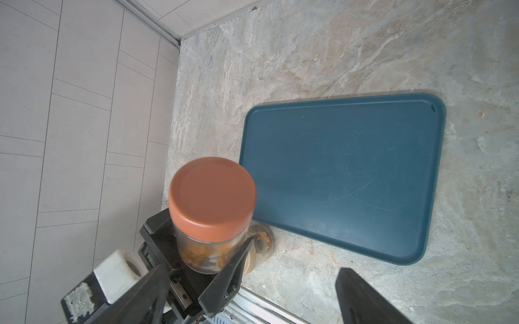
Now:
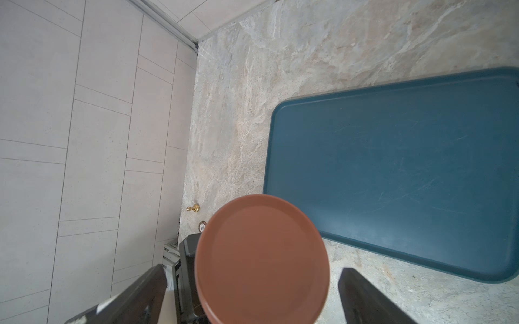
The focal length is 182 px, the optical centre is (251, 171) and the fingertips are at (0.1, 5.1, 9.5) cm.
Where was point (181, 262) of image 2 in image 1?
[147, 242]
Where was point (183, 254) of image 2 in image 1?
[146, 235]
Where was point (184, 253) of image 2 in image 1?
[148, 234]
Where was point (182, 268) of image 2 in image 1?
[149, 245]
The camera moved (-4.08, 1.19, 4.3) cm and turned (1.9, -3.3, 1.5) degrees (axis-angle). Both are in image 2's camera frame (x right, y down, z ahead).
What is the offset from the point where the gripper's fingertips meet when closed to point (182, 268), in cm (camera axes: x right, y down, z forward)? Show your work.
In image 1: (149, 245)
Lens distortion: small
Corrected for the turn = (149, 245) rotated by (-1.9, 3.3, -1.5) degrees = (163, 252)
Shift in x = 163 - 182 = -19 px
Pixels from centre = 163 - 251 = -88 px
Depth = (focal length * move right - pixels from centre * move ahead) / shift = (182 * (-4.08) - (-88) * 4.3) / (-19) = (-742.56 - (-378.4)) / (-19) = -364.16 / (-19) = 19.2 cm
Right of the camera: about -7.2 cm
Down from the camera: about 9.5 cm
Offset = (right, down, depth) - fingertips = (-7.2, 9.5, 19.2) - (0.1, 5.1, 9.5) = (-7.3, 4.4, 9.7) cm
Between the fingers? no
